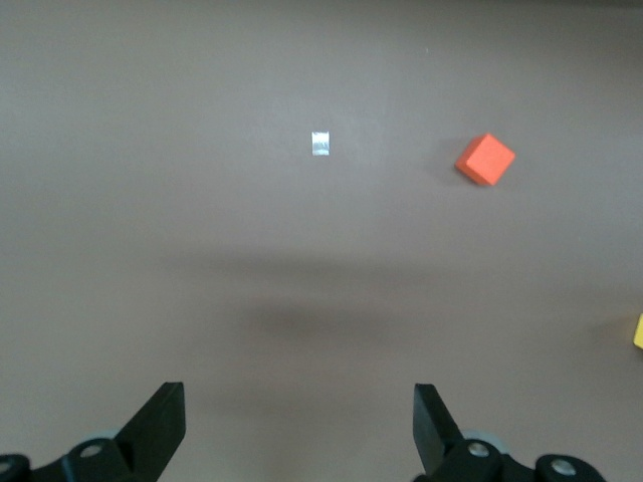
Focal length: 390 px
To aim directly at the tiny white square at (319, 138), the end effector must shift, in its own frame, up.
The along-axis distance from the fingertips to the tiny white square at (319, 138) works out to 410 mm.
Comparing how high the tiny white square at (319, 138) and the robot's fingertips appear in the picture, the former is higher.
